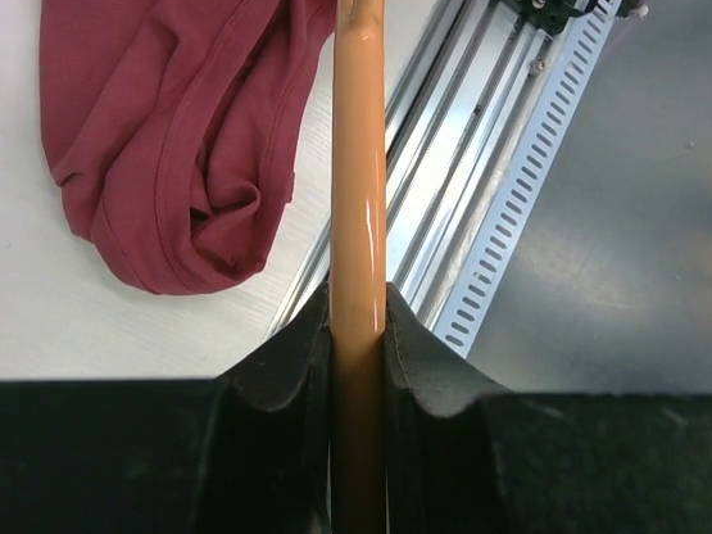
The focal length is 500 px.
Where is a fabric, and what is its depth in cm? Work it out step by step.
Pixel: (186, 30)
Endpoints: (41, 107), (303, 107)
Apparent size = 303 - 41 = 262 px
Real size ≈ 15.1 cm
Distance = focal length * real size / apparent size = 500 * 15.1 / 262 = 28.8 cm
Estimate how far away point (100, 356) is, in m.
0.311
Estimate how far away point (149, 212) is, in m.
0.285
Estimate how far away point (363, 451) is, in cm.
9.6
